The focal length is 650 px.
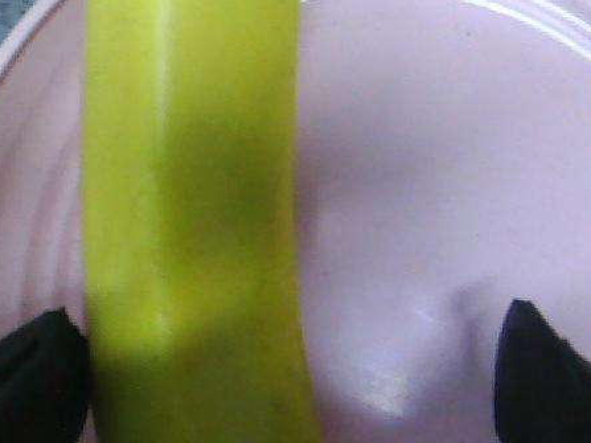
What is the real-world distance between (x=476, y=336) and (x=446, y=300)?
0.011 metres

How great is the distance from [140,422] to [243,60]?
57 mm

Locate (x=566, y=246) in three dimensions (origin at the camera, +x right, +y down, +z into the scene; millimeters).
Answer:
(64, 6, 153)

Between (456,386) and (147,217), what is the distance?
3.45 inches

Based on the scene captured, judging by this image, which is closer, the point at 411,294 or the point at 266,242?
the point at 266,242

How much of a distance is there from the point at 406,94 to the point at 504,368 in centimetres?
7.5

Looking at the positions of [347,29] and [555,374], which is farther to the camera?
[347,29]

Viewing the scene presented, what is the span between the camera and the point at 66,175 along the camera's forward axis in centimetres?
15.1

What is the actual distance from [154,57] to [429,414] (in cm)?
9.9

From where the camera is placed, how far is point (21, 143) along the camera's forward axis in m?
0.142

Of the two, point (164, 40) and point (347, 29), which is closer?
point (164, 40)

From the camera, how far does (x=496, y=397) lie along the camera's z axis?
111 mm

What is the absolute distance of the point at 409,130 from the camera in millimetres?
158

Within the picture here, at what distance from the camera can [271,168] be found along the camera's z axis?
104 millimetres

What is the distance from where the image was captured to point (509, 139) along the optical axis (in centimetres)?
15.7

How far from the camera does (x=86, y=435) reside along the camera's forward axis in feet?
0.429

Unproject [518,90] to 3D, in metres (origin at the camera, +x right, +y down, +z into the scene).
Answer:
(0.055, -0.032, 0.158)

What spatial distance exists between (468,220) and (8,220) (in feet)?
0.341

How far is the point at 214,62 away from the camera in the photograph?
98 millimetres

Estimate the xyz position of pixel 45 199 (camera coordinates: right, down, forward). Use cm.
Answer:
(-5.6, -0.5, 14.8)

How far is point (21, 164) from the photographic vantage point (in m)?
0.143
